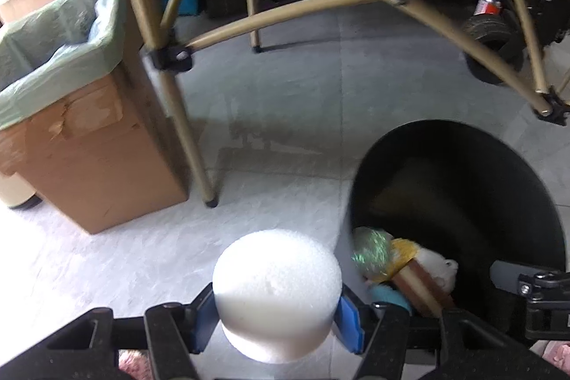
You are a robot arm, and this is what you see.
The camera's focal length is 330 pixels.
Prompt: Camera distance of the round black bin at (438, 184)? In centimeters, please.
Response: Maybe 35.5 cm.

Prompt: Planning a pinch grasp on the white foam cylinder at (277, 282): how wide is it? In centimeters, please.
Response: It measures about 5.3 cm.

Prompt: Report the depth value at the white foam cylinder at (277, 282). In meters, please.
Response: It's about 0.130 m away.

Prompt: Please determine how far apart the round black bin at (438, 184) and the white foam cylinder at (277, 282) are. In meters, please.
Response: Roughly 0.300 m in a straight line.

